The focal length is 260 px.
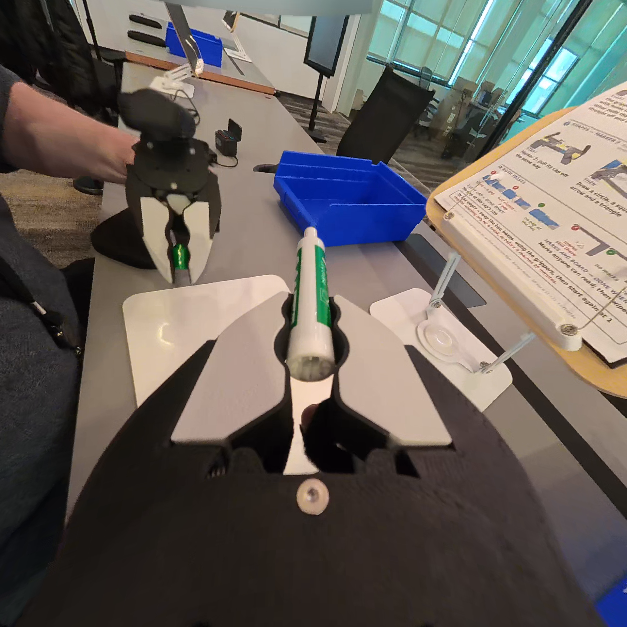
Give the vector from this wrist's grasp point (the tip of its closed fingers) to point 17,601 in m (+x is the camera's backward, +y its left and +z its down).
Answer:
(-0.081, 0.252, 0.255)

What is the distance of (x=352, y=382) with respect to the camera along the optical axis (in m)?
0.079

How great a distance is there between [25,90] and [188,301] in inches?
12.14

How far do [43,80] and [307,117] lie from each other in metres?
3.108

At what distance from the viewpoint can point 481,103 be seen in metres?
4.521

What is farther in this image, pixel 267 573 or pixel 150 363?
pixel 150 363

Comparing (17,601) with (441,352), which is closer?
(17,601)

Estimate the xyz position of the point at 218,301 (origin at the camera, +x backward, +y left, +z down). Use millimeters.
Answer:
(-384, 139, -17)

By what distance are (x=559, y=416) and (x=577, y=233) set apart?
29.6 cm

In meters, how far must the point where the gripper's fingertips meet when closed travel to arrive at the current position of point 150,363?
0.252

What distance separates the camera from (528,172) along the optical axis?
342mm

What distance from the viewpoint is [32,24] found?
48.11 inches

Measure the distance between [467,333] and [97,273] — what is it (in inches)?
23.48

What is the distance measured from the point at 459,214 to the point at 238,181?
50.7cm

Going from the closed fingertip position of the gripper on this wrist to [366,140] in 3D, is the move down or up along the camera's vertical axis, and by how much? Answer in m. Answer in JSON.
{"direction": "up", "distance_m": 0.861}

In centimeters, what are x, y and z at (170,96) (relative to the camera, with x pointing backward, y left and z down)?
(-115.1, 62.7, -95.1)

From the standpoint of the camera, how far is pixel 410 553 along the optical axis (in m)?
0.043

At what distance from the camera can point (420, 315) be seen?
18.85 inches

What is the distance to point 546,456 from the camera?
0.361 metres

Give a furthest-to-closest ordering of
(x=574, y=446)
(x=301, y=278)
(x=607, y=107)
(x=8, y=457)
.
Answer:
(x=574, y=446), (x=607, y=107), (x=8, y=457), (x=301, y=278)

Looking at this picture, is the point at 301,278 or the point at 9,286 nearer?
the point at 301,278

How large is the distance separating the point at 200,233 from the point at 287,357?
26.5cm

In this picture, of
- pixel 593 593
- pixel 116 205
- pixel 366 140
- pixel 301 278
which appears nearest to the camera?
pixel 301 278

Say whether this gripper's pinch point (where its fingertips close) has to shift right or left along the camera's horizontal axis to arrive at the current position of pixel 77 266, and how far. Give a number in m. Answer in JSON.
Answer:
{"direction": "left", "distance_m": 0.374}

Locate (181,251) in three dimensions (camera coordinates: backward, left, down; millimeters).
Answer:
(-302, 152, -71)

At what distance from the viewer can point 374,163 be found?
126.6 centimetres

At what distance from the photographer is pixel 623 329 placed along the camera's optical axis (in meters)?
0.241
